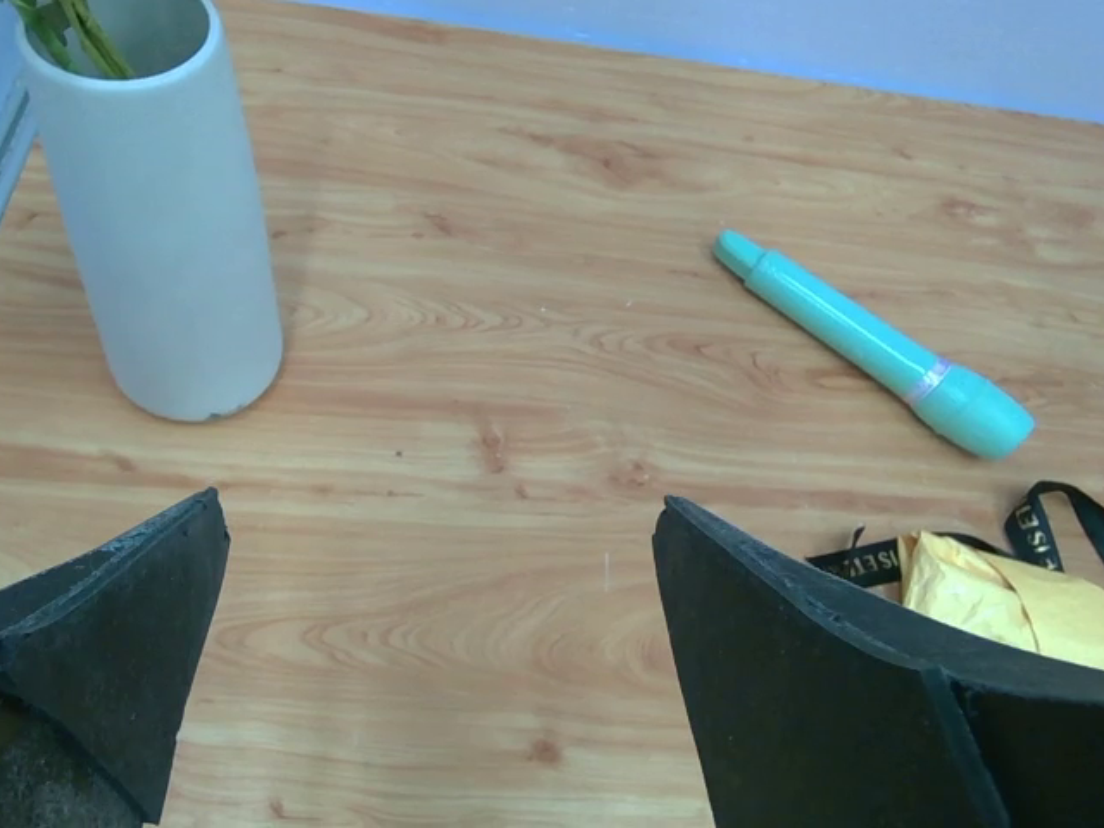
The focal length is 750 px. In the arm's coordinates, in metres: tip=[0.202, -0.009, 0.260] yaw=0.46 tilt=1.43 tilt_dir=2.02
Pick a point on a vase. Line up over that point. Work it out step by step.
Vase: pixel (145, 138)
Going straight down, the gripper lands at: (373, 719)
Gap right in the picture ~ -0.102 m
Gap up in the picture ~ 0.162 m
Picture right, in the arm's axes = (cos(yaw), sin(yaw)) = (cos(0.46), sin(0.46)) = (0.896, 0.444)
Picture up, in the arm's axes = (-sin(yaw), cos(yaw)) = (-0.444, 0.896)
Move = gap right * picture right + gap up * picture up = -0.102 * (0.896, 0.444) + 0.162 * (-0.444, 0.896) = (-0.163, 0.100) m
New position = tip + move = (0.202, -0.009) + (-0.163, 0.100) = (0.039, 0.091) m
Distance to move = sqrt((-0.163)**2 + 0.100**2) = 0.191 m
Lined up before moving (within 0.02 m)? 0.191 >= 0.02, so no
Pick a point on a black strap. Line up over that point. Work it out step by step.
Black strap: pixel (866, 564)
Going straight down, the gripper lands at: (373, 719)
Gap right in the picture ~ 0.289 m
Gap up in the picture ~ 0.095 m
Picture right, in the arm's axes = (cos(yaw), sin(yaw)) = (cos(0.46), sin(0.46)) = (0.896, 0.444)
Picture up, in the arm's axes = (-sin(yaw), cos(yaw)) = (-0.444, 0.896)
Move = gap right * picture right + gap up * picture up = 0.289 * (0.896, 0.444) + 0.095 * (-0.444, 0.896) = (0.217, 0.213) m
New position = tip + move = (0.202, -0.009) + (0.217, 0.213) = (0.419, 0.204) m
Distance to move = sqrt(0.217**2 + 0.213**2) = 0.304 m
Lined up before moving (within 0.02 m)? 0.304 >= 0.02, so no
